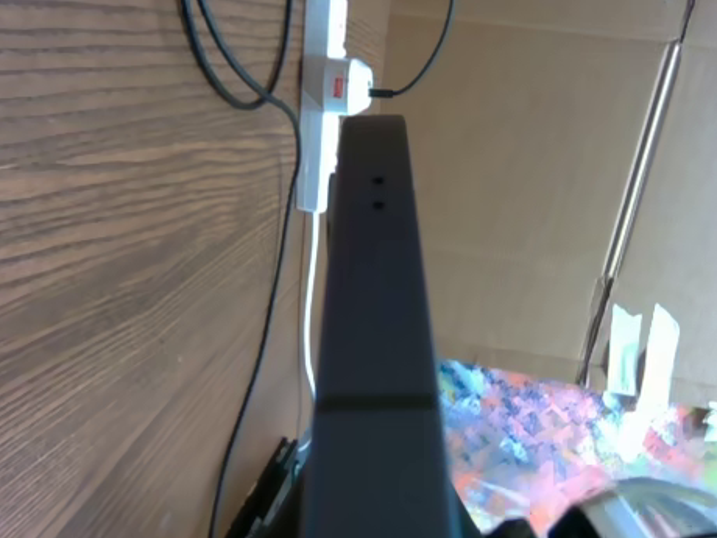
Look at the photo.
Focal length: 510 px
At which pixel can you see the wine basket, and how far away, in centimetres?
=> I'd need a view that shows the wine basket, and this one doesn't.
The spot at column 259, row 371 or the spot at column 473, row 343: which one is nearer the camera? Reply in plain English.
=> Of the spot at column 259, row 371 and the spot at column 473, row 343, nearest the camera position is the spot at column 259, row 371.
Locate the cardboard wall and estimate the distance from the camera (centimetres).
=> column 552, row 162, 83 centimetres
